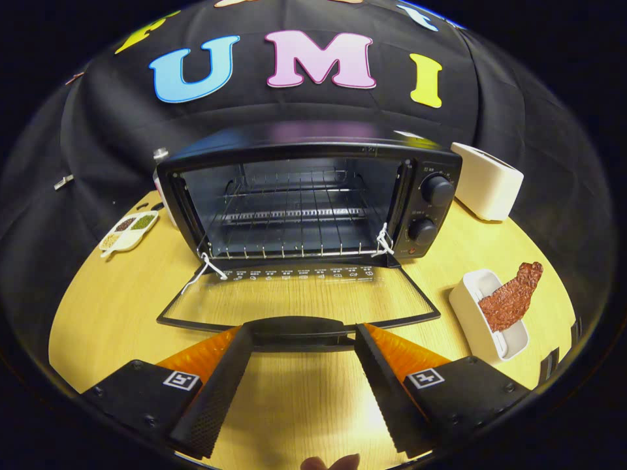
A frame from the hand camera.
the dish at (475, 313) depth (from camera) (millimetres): 180
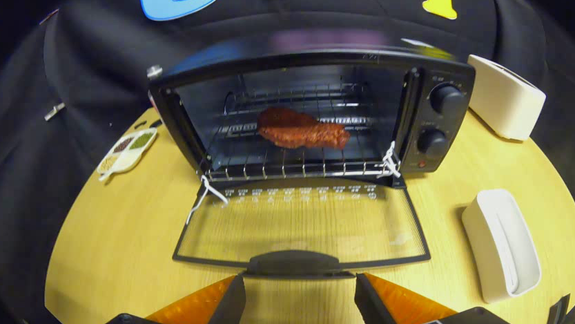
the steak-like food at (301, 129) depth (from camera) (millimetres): 260
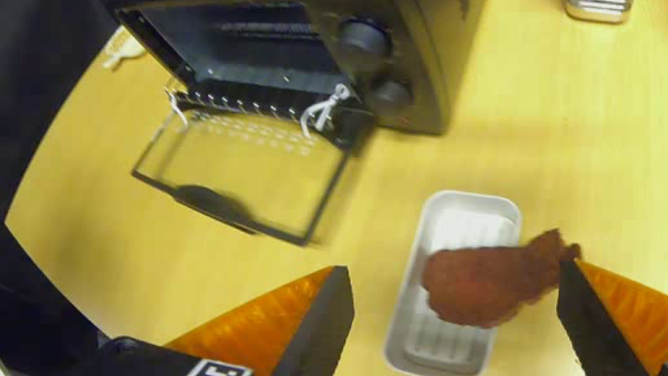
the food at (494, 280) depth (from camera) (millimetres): 269
